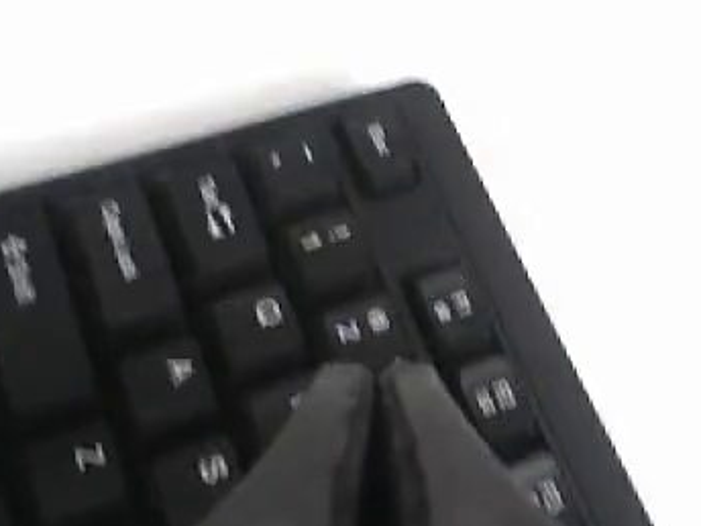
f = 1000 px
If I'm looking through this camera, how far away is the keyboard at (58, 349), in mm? The camera sees the keyboard at (58, 349) at a depth of 183 mm.
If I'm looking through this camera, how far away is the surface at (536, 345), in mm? The camera sees the surface at (536, 345) at a depth of 200 mm.
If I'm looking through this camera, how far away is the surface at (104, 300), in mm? The camera sees the surface at (104, 300) at a depth of 187 mm.
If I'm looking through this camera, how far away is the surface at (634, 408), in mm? The camera sees the surface at (634, 408) at a depth of 220 mm.
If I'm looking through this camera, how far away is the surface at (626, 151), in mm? The camera sees the surface at (626, 151) at a depth of 246 mm.
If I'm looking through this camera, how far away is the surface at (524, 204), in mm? The camera sees the surface at (524, 204) at a depth of 235 mm.
